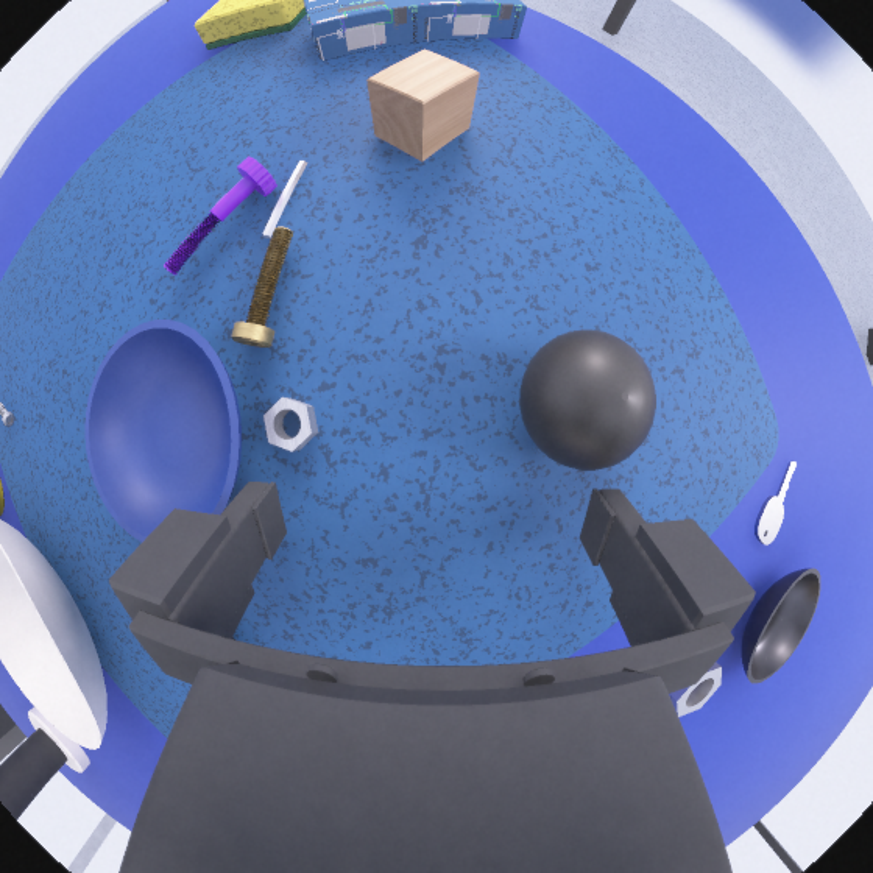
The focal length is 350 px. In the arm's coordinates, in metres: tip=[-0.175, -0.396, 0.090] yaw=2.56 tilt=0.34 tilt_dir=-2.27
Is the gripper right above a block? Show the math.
Block: at (423, 102)
Spot straight below the gripper: (431, 504)
Offset right in the picture ≈ -0.007 m
Offset up in the picture ≈ 0.137 m
Picture right, in the arm's axes = (cos(yaw), sin(yaw)) = (cos(2.56), sin(2.56)) = (-0.836, 0.549)
Picture up, in the arm's axes = (-sin(yaw), cos(yaw)) = (-0.549, -0.836)
Move = offset right · picture right + offset up · picture up = -0.007 · (-0.836, 0.549) + 0.137 · (-0.549, -0.836) = (-0.069, -0.118) m
Goal = tip + move = (-0.175, -0.396) + (-0.069, -0.118) = (-0.244, -0.514) m
Length of the move = √((-0.069)² + (-0.118)²) = 0.137 m
Lined up (within 0.02 m)? 0.137 ≥ 0.02, so no
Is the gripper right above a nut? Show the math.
Nut: at (278, 429)
Spot straight below the gripper: (431, 504)
Offset right in the picture ≈ -0.054 m
Offset up in the picture ≈ 0.026 m
Picture right, in the arm's axes = (cos(yaw), sin(yaw)) = (cos(2.56), sin(2.56)) = (-0.836, 0.549)
Picture up, in the arm's axes = (-sin(yaw), cos(yaw)) = (-0.549, -0.836)
Move = offset right · picture right + offset up · picture up = -0.054 · (-0.836, 0.549) + 0.026 · (-0.549, -0.836) = (0.031, -0.051) m
Goal = tip + move = (-0.175, -0.396) + (0.031, -0.051) = (-0.144, -0.447) m
Length of the move = √(0.031² + (-0.051)²) = 0.060 m
Lined up (within 0.02 m)? 0.060 ≥ 0.02, so no
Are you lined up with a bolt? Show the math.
Bolt: at (264, 293)
Spot straight below the gripper: (431, 504)
Offset right in the picture ≈ -0.060 m
Offset up in the picture ≈ 0.072 m
Picture right, in the arm's axes = (cos(yaw), sin(yaw)) = (cos(2.56), sin(2.56)) = (-0.836, 0.549)
Picture up, in the arm's axes = (-sin(yaw), cos(yaw)) = (-0.549, -0.836)
Move = offset right · picture right + offset up · picture up = -0.060 · (-0.836, 0.549) + 0.072 · (-0.549, -0.836) = (0.011, -0.093) m
Goal = tip + move = (-0.175, -0.396) + (0.011, -0.093) = (-0.164, -0.489) m
Length of the move = √(0.011² + (-0.093)²) = 0.094 m
Lined up (within 0.02 m)? 0.094 ≥ 0.02, so no
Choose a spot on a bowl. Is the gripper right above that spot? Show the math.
Bowl: at (162, 427)
Spot straight below the gripper: (431, 504)
Offset right in the picture ≈ -0.109 m
Offset up in the picture ≈ 0.025 m
Picture right, in the arm's axes = (cos(yaw), sin(yaw)) = (cos(2.56), sin(2.56)) = (-0.836, 0.549)
Picture up, in the arm's axes = (-sin(yaw), cos(yaw)) = (-0.549, -0.836)
Move = offset right · picture right + offset up · picture up = -0.109 · (-0.836, 0.549) + 0.025 · (-0.549, -0.836) = (0.077, -0.081) m
Goal = tip + move = (-0.175, -0.396) + (0.077, -0.081) = (-0.098, -0.477) m
Length of the move = √(0.077² + (-0.081)²) = 0.112 m
Lined up (within 0.02 m)? 0.112 ≥ 0.02, so no
